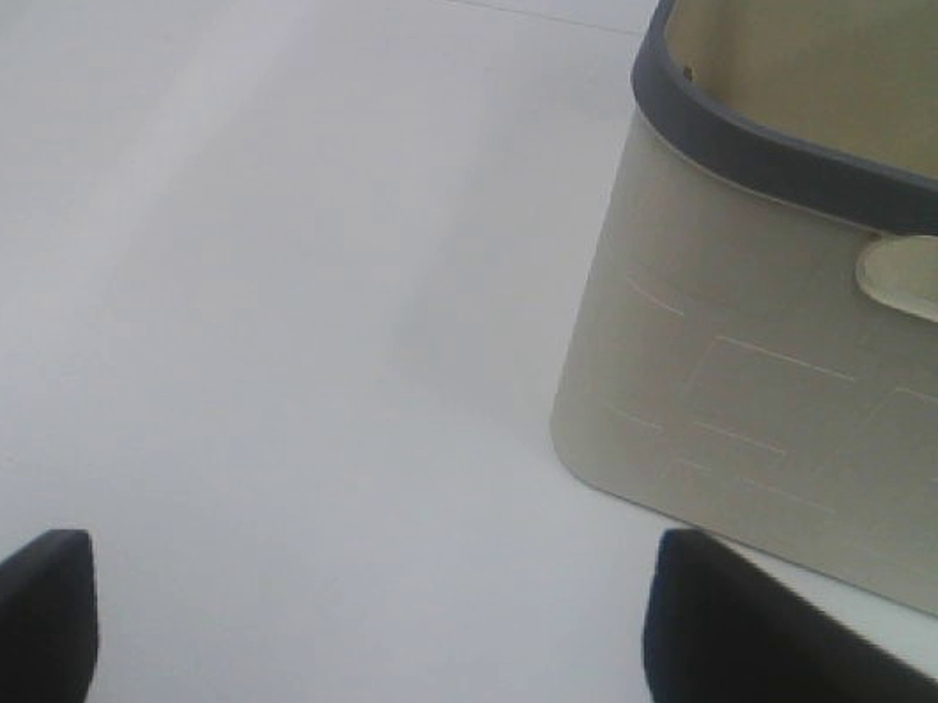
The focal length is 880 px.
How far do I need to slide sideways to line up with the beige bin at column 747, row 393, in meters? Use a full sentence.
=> With respect to the gripper tips, the lateral displacement of the beige bin at column 747, row 393 is 0.142 m right.
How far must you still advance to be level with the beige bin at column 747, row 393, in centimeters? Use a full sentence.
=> Ignoring sideways offset, the beige bin at column 747, row 393 is ahead of the fingertips along the gripper's pointing direction by 19.8 cm.
